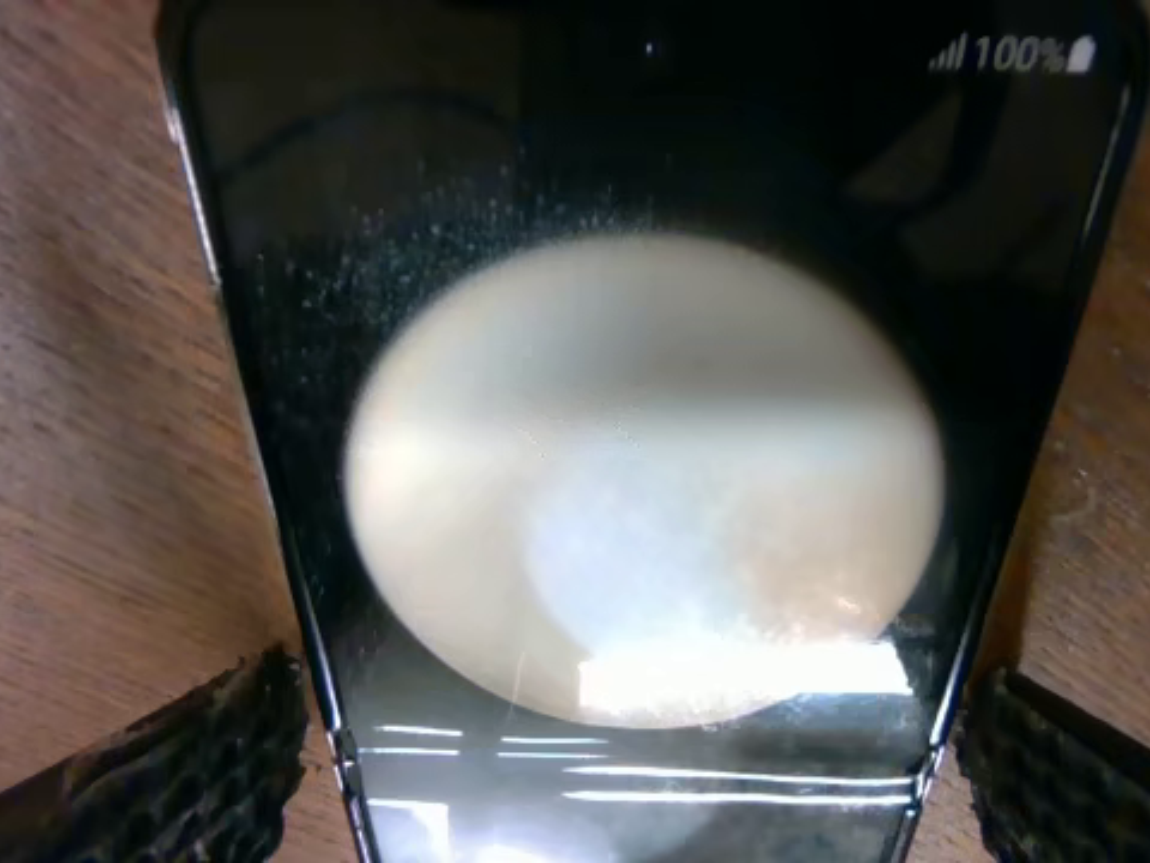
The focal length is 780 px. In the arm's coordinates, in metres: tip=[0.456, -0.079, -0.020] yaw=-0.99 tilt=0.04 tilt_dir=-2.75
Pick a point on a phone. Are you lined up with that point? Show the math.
Phone: pixel (890, 142)
Where the gripper would land: (640, 708)
Offset right in the picture ≈ 0.019 m
Offset up in the picture ≈ 0.066 m
Picture right, in the arm's axes = (cos(yaw), sin(yaw)) = (cos(-0.99), sin(-0.99)) = (0.549, -0.836)
Picture up, in the arm's axes = (-sin(yaw), cos(yaw)) = (0.836, 0.549)
Move = offset right × picture right + offset up × picture up = 0.019 × (0.549, -0.836) + 0.066 × (0.836, 0.549) = (0.066, 0.020) m
Target = tip + move = (0.456, -0.079) + (0.066, 0.020) = (0.522, -0.059) m
Length of the move = √(0.066² + 0.020²) = 0.069 m
Lined up (within 0.02 m)? 0.069 ≥ 0.02, so no
